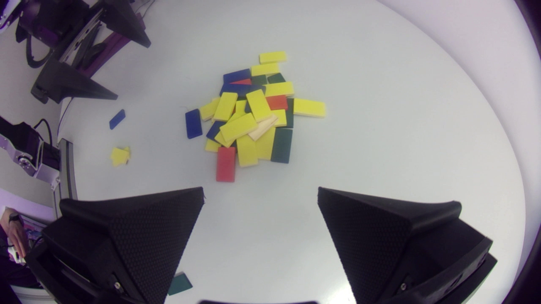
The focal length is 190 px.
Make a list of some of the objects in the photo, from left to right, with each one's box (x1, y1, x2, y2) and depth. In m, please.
- blue block: [185, 109, 202, 139], 0.254 m
- yellow block: [199, 98, 220, 121], 0.256 m
- yellow block: [205, 138, 221, 152], 0.240 m
- yellow block: [213, 92, 238, 122], 0.247 m
- red block: [216, 147, 236, 182], 0.226 m
- yellow block: [220, 113, 258, 142], 0.224 m
- blue block: [223, 69, 251, 84], 0.279 m
- yellow block: [237, 135, 258, 167], 0.223 m
- yellow block: [246, 90, 272, 122], 0.230 m
- yellow block: [251, 63, 279, 76], 0.276 m
- yellow block: [255, 127, 276, 160], 0.231 m
- yellow block: [260, 52, 287, 64], 0.285 m
- yellow block: [264, 81, 294, 97], 0.251 m
- red block: [266, 95, 288, 110], 0.245 m
- dark green block: [268, 73, 286, 84], 0.268 m
- dark green block: [270, 128, 292, 163], 0.232 m
- yellow block: [271, 109, 287, 127], 0.238 m
- yellow block: [293, 98, 326, 117], 0.239 m

